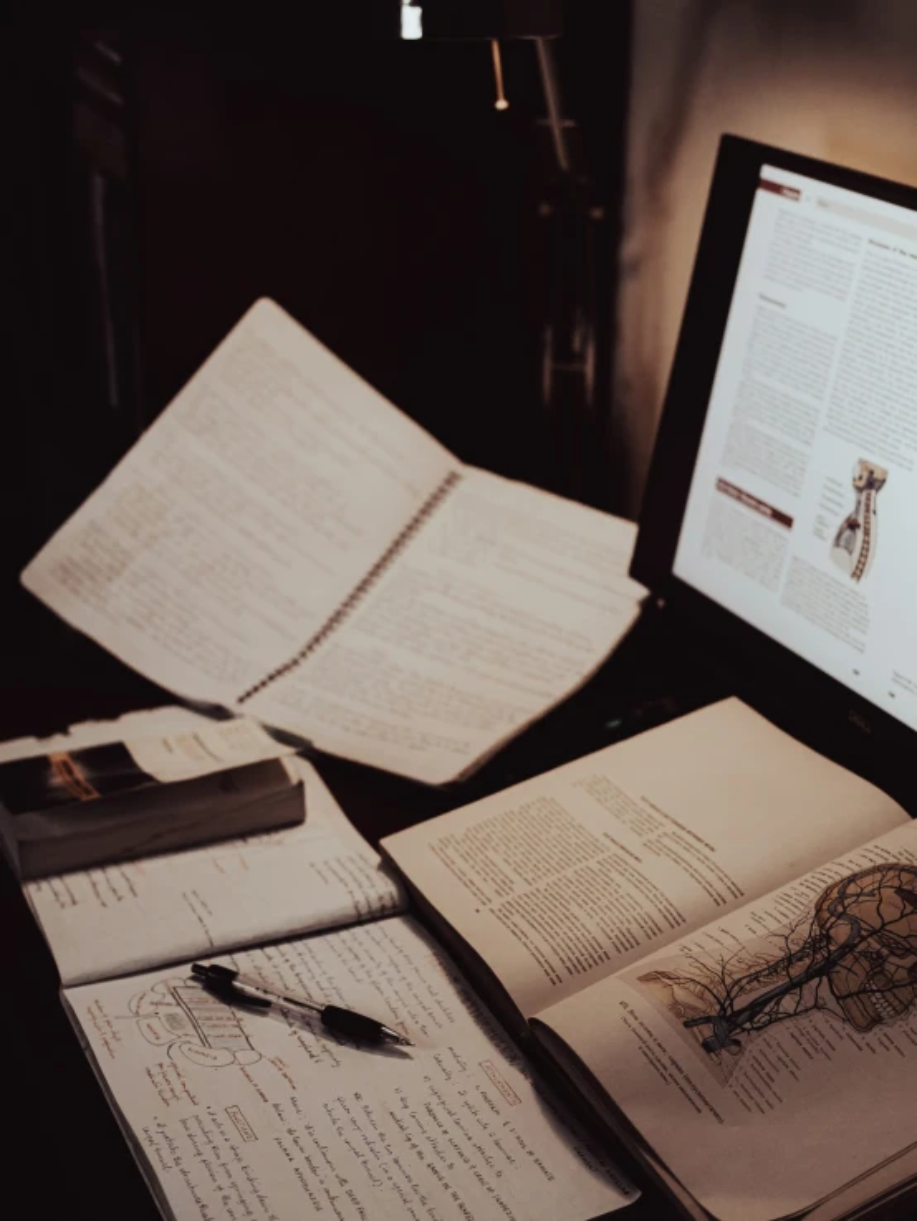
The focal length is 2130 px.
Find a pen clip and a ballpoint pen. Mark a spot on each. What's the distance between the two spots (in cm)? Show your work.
Pen clip: at (234, 995), depth ≈ 115.1 cm
Ballpoint pen: at (293, 1005), depth ≈ 113.9 cm
Gap in the image plane ≈ 3.3 cm
Depth gap = 115.1 − 113.9 = 1.2 cm
Straight-line distance = √(gap in the image plane² + depth gap²) = √(3.3² + 1.2²) = 3.5 cm
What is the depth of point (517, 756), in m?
1.361
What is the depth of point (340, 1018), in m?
1.119
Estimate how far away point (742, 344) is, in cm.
135.8
